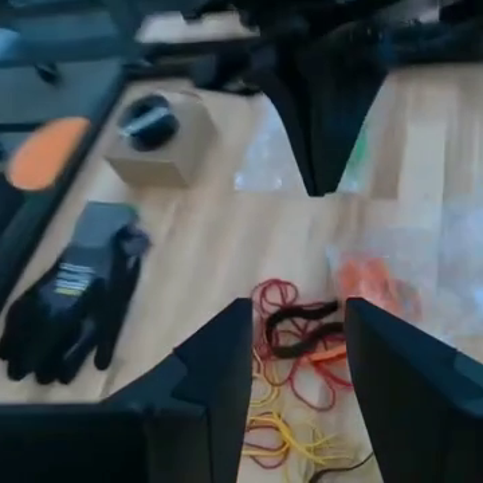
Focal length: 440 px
Which way, right or left, is the correct direction to pan the camera to centre the black glove at x=73, y=302? Return JSON.
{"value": "left"}
Of the right or left border of the picture, which does the small cardboard box at x=150, y=168 sit nearer to? Return JSON.
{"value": "left"}
